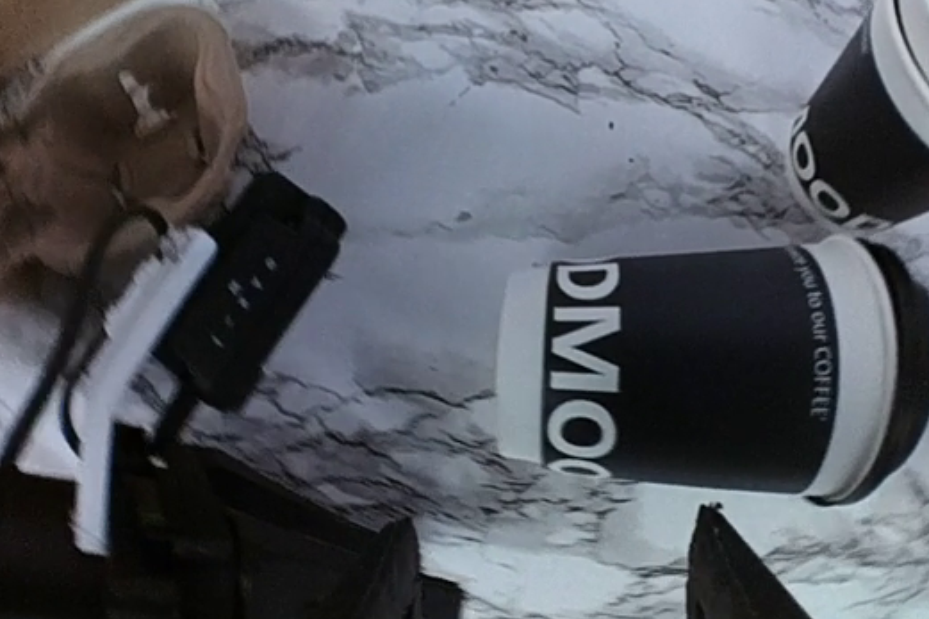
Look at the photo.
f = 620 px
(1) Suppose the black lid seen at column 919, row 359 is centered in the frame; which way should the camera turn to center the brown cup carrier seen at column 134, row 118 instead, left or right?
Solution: left
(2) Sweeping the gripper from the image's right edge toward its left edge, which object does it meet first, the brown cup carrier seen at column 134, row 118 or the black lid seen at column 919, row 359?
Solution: the black lid
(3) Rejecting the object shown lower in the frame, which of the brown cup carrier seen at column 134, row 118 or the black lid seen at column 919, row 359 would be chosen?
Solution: the brown cup carrier
